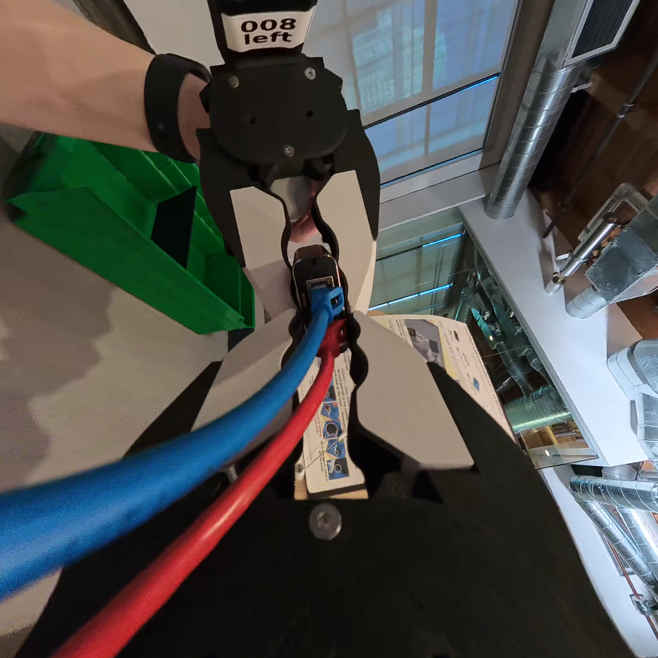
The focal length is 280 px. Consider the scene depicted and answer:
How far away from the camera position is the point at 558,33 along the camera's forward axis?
1.788 metres

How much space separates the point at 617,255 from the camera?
191.5cm

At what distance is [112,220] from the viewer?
262 millimetres

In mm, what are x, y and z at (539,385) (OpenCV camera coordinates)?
(2870, 768, 3762)

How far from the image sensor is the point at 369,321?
117 mm

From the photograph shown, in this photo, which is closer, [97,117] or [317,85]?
[317,85]

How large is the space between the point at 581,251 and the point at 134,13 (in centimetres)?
363.5

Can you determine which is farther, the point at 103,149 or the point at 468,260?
the point at 468,260

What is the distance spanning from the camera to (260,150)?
5.64 inches

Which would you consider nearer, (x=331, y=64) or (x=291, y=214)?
(x=291, y=214)

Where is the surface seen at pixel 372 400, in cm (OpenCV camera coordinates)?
(1.3, 2.1, 8.0)

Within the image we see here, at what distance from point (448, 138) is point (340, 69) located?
55.11 inches

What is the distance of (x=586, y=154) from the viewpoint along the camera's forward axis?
2.683 metres

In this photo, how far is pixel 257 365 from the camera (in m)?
0.093

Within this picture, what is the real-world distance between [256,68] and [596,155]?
3.110m

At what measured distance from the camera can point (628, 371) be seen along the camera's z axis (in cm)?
214.3

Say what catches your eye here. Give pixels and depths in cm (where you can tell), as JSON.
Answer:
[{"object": "red plug", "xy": [334, 332], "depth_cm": 12.4}, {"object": "green bin", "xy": [124, 231], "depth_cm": 27.4}, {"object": "blue cord", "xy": [213, 427]}, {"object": "printed sheet", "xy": [445, 356], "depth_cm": 54.5}]

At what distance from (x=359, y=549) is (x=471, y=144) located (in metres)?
4.107
